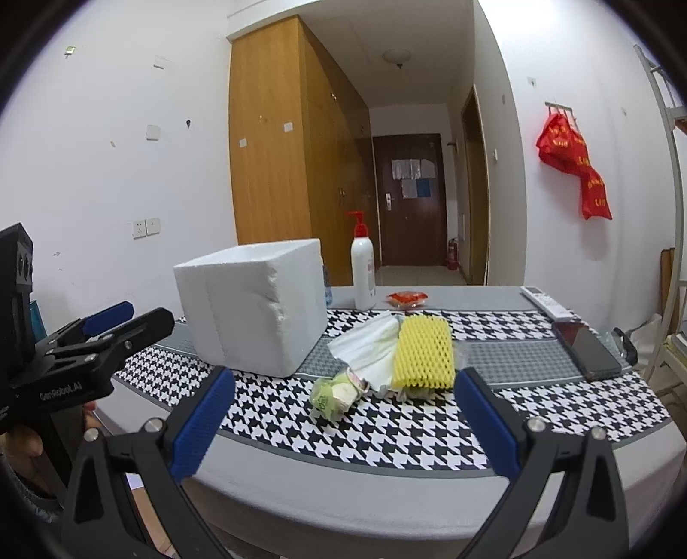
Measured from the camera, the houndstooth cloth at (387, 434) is 229 millimetres away.
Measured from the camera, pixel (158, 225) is 1098 millimetres away.
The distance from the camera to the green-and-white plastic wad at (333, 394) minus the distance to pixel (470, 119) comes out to -1859 millimetres.
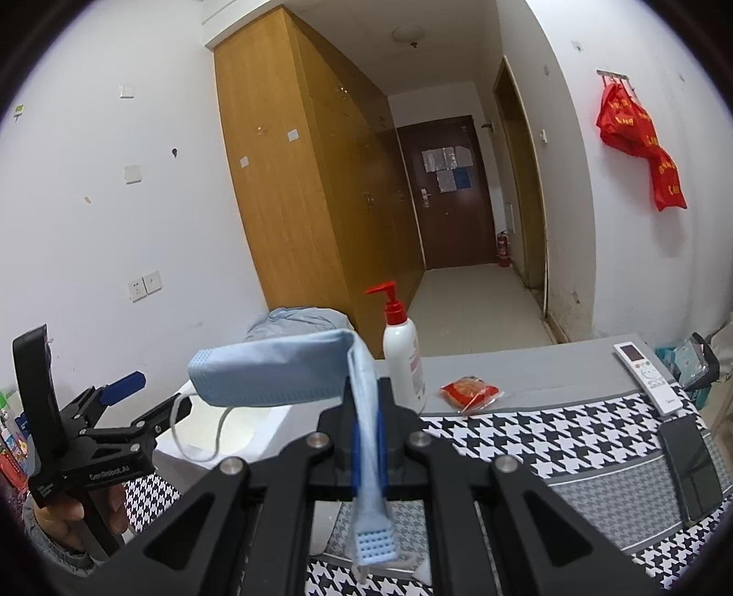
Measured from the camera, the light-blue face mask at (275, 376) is 122 millimetres away.
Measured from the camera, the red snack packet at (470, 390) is 379 millimetres away.
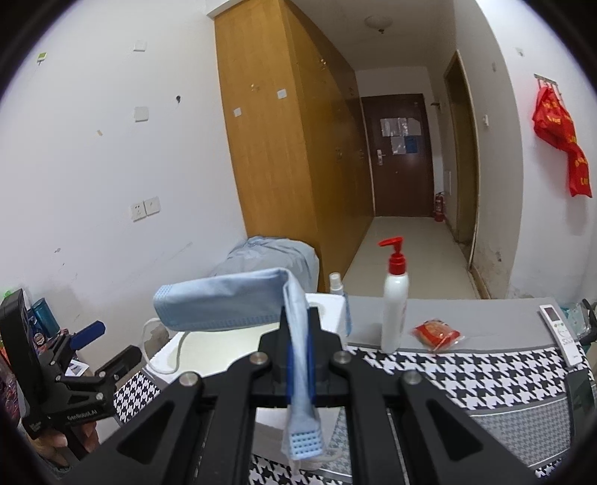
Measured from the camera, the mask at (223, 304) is 126 millimetres away.
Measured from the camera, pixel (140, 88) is 766 millimetres away.
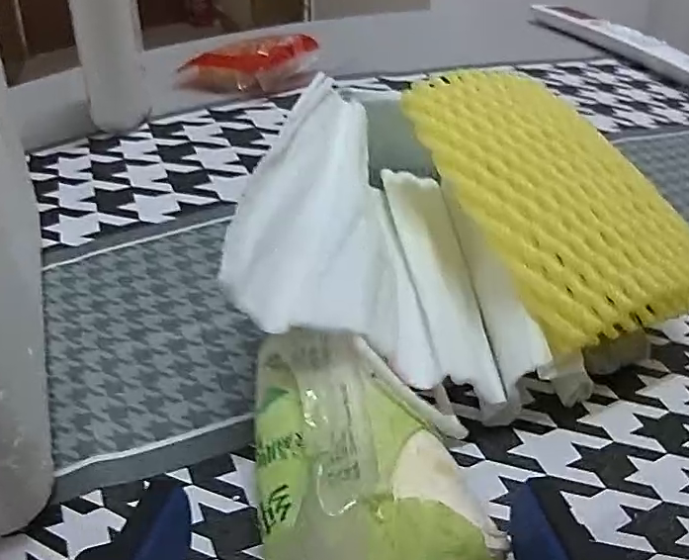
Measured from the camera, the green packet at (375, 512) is 103 millimetres away.
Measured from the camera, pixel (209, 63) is 363 millimetres away.
